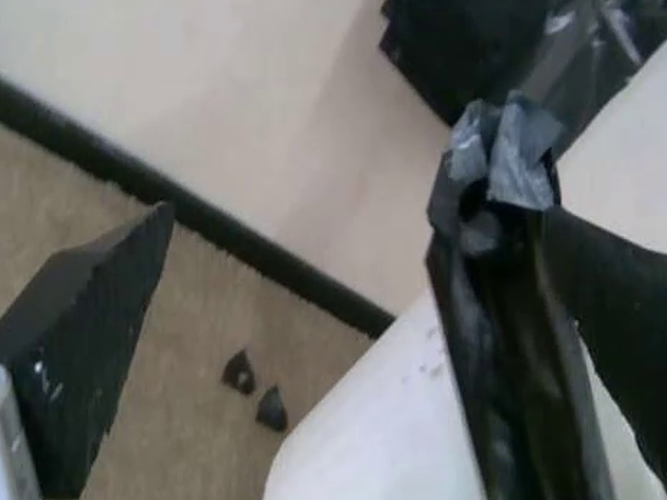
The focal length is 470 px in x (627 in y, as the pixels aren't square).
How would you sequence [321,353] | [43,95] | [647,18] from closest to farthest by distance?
[647,18] < [43,95] < [321,353]

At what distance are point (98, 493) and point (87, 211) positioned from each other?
0.859ft

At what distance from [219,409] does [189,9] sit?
14.05 inches

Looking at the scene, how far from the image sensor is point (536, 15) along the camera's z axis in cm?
38.0

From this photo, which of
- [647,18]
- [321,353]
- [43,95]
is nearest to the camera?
[647,18]

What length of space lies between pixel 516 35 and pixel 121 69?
0.43m

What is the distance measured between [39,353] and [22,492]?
15mm

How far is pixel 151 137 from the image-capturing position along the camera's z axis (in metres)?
0.58

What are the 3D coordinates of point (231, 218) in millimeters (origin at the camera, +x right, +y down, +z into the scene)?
(-145, -34, 657)

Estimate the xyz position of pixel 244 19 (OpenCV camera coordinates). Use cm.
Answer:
(-9.6, -18.7, 49.0)

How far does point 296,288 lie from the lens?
2.386 feet

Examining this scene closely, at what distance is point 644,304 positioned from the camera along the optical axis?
0.300 feet

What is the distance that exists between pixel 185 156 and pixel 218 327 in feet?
0.58

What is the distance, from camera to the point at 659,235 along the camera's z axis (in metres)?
0.65

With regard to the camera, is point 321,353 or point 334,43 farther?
point 321,353

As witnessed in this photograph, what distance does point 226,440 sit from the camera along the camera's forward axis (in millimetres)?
570

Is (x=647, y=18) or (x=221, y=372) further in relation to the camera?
(x=221, y=372)

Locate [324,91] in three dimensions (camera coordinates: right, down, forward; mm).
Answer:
(-10, -139, 539)

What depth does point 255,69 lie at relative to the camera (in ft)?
1.72

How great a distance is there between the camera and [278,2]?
1.570ft

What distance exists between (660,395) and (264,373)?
0.58 meters

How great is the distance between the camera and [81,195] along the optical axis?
1.920 feet

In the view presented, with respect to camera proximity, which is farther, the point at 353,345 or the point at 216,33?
the point at 353,345
